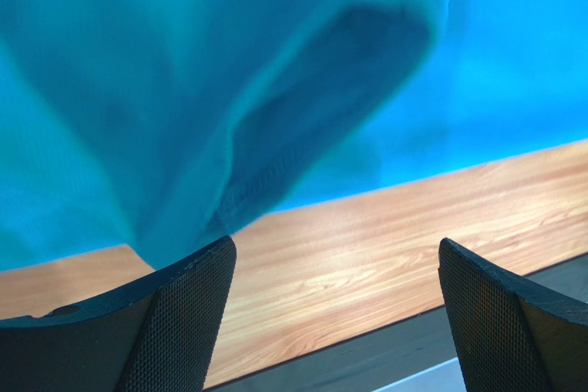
Sideways, where's the teal t-shirt at column 107, row 122 compared to the fingertips?
Answer:
With respect to the gripper tips, the lateral displacement of the teal t-shirt at column 107, row 122 is 3 inches to the left.
camera to the teal t-shirt at column 107, row 122 distance pls
Answer:
The depth of the teal t-shirt at column 107, row 122 is 5 inches.
